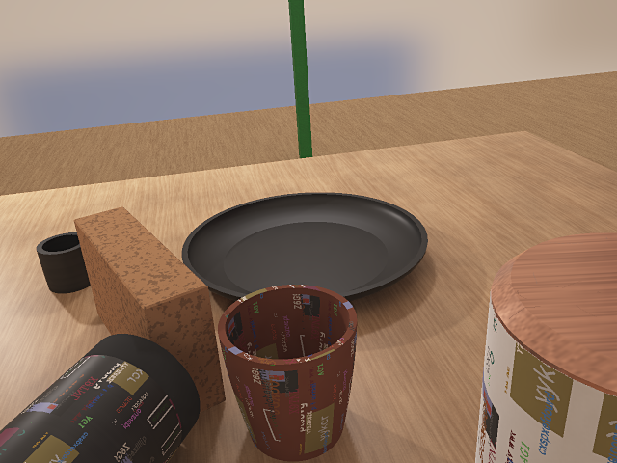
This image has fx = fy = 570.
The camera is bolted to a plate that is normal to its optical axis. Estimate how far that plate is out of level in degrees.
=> 65
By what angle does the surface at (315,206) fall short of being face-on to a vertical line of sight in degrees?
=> 31
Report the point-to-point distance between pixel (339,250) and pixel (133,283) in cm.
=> 18.6
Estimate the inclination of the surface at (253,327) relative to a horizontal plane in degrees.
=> 85
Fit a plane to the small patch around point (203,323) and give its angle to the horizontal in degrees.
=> 90
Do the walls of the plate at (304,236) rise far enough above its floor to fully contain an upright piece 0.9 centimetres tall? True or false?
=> True
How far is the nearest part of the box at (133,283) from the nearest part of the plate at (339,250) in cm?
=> 2.7
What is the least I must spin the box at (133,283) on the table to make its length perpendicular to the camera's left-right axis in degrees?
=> 32
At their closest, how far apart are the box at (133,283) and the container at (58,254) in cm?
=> 3.9
